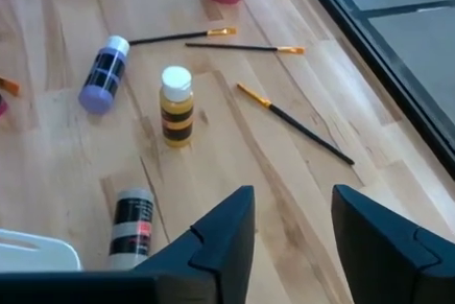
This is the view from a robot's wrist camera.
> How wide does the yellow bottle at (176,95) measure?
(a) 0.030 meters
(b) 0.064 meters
(a)
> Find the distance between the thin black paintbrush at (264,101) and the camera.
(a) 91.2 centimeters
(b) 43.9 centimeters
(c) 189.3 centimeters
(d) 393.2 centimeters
(b)
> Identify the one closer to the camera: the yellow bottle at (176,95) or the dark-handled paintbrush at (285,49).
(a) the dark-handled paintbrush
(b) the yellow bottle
(b)
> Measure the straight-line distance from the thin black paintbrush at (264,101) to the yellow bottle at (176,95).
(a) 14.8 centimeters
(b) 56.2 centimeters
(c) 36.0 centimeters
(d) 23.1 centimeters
(a)
